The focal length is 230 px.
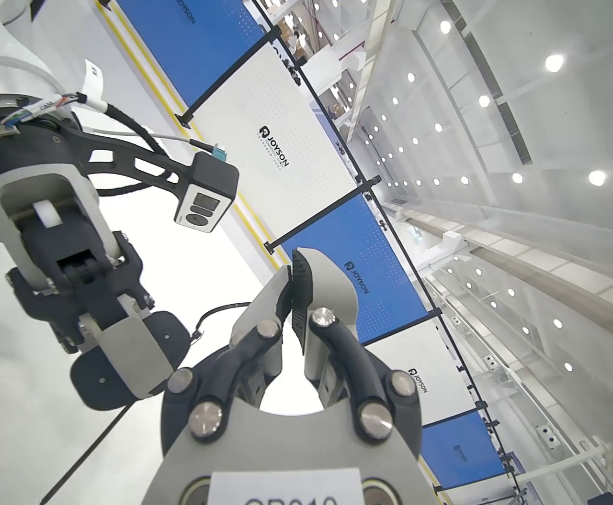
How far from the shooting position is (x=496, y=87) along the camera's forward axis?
325.6cm

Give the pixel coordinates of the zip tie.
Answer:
(222, 308)

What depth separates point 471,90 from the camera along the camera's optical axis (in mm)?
3635

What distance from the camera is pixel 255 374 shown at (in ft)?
0.246

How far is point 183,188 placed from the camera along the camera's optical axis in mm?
171

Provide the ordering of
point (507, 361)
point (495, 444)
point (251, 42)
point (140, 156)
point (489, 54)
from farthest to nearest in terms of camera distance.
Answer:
point (507, 361)
point (489, 54)
point (495, 444)
point (251, 42)
point (140, 156)

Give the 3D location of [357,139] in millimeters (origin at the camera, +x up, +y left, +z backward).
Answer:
(2792, -1540, -6177)

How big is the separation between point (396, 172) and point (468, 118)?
2.486 meters

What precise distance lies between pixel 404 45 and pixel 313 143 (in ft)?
14.876

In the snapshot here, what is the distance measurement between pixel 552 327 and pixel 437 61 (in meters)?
4.988

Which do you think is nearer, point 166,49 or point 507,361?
point 166,49

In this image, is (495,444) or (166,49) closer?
(166,49)

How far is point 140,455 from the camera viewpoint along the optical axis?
239 millimetres

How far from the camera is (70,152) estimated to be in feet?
0.421

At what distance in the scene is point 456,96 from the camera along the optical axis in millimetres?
3922

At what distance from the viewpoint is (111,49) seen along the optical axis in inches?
53.01

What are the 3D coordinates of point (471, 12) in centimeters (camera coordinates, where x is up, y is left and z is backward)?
(326.2, -242.0, -294.9)

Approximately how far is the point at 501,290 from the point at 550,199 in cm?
200.8
